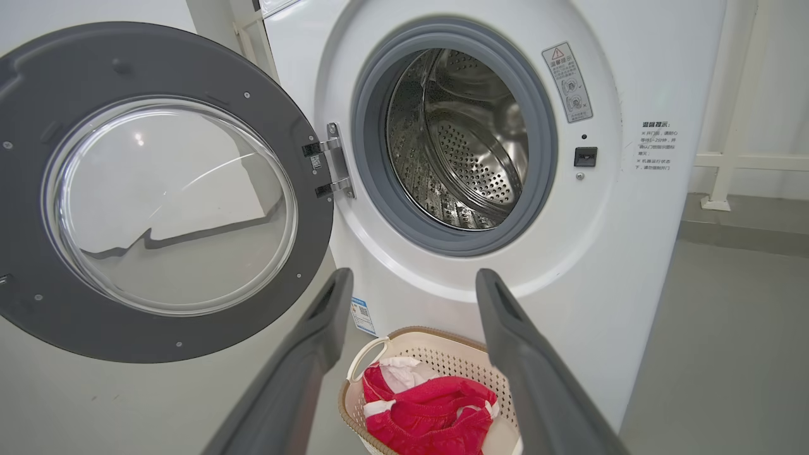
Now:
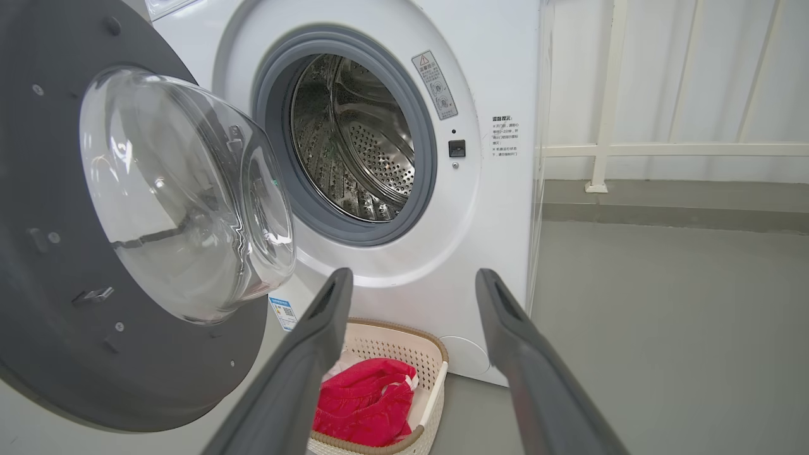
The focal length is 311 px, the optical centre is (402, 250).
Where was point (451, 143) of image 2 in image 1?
[579, 150]
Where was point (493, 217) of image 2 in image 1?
[623, 241]
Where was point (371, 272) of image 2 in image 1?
[462, 285]
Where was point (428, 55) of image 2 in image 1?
[563, 48]
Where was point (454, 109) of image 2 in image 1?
[589, 111]
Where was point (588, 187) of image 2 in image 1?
[705, 203]
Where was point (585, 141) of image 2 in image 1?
[706, 149]
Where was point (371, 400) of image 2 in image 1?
[447, 422]
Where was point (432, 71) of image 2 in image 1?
[566, 66]
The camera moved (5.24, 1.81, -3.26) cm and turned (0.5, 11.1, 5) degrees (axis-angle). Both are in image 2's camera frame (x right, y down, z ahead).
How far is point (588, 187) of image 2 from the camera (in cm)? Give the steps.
Same point in image 1: (705, 203)
Lens distortion: too large to triangulate
Depth ≈ 116.0 cm
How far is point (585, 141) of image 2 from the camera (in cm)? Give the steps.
Same point in image 1: (706, 149)
Lens distortion: too large to triangulate
Depth ≈ 117.0 cm
